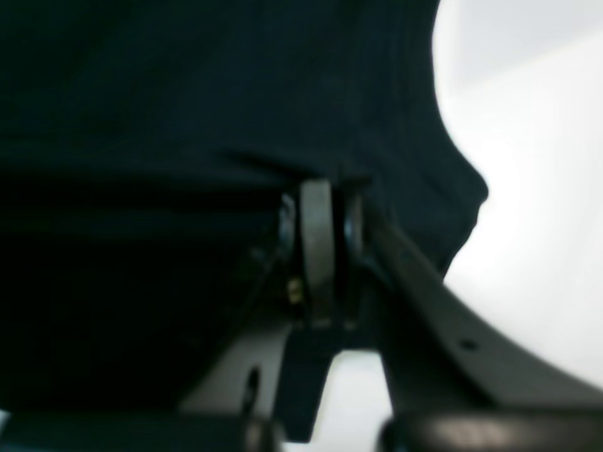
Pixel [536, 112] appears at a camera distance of 7.5 inches.
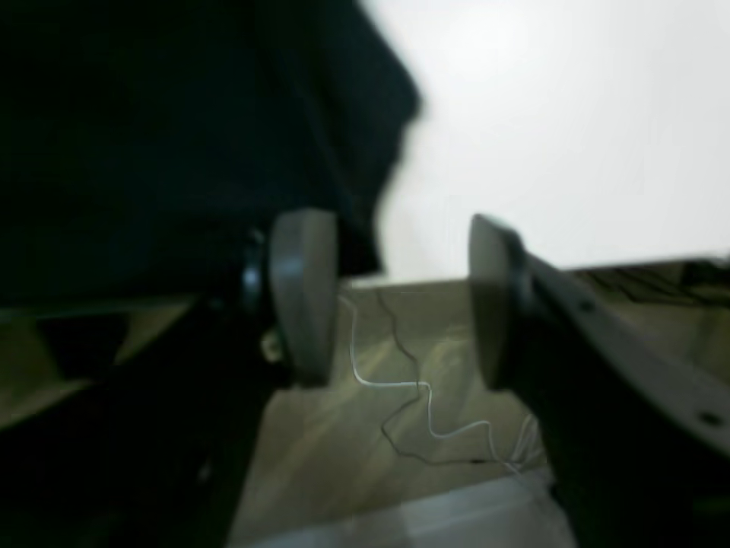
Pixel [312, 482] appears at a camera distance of 48.1 inches.
